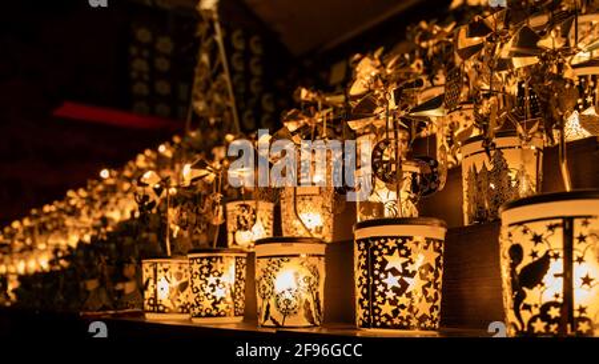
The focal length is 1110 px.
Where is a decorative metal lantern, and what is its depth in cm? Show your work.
Location: (398, 274)
Edges: (393, 328), (405, 218)
Apparent size = sqrt((405 - 393)^2 + (328 - 218)^2) = 111 px
Physical size ≈ 8.3 cm
Depth = focal length * physical size / apparent size = 1110 * 8.3 / 111 = 83.0 cm
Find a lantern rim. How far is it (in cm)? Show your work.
Location: (401, 222)
Edges: (356, 223), (446, 223)
Apparent size = 446 - 356 = 90 px
Physical size ≈ 6.8 cm
Depth = focal length * physical size / apparent size = 1110 * 6.8 / 90 = 83.9 cm
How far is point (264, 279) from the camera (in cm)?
92.1
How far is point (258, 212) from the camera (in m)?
1.162
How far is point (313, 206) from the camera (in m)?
1.088
